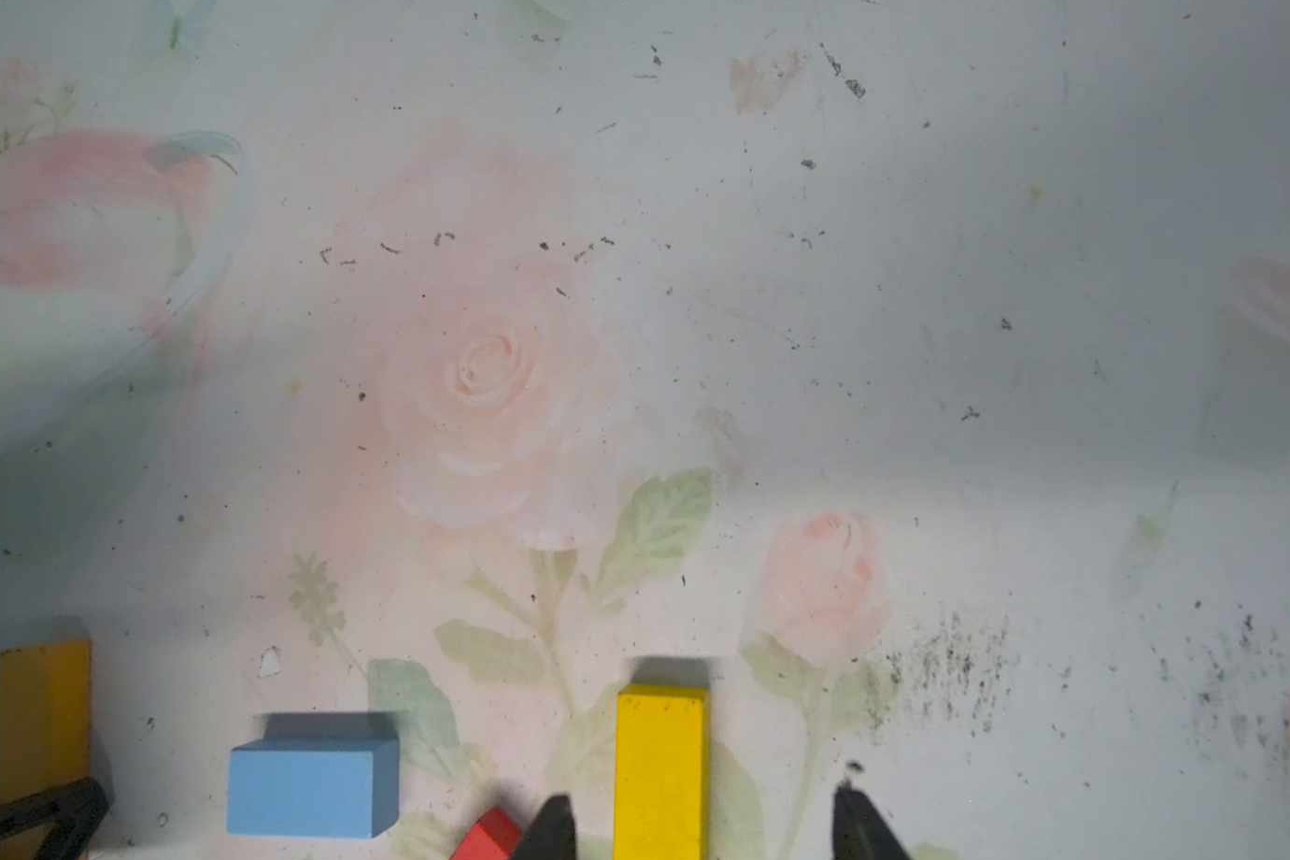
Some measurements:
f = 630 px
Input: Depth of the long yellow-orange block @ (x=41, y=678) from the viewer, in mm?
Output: 255 mm
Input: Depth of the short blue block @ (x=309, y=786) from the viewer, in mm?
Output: 228 mm
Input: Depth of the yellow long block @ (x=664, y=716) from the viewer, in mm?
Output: 209 mm
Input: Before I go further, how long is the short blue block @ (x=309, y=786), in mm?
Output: 64 mm
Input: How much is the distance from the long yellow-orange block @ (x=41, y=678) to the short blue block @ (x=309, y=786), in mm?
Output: 131 mm
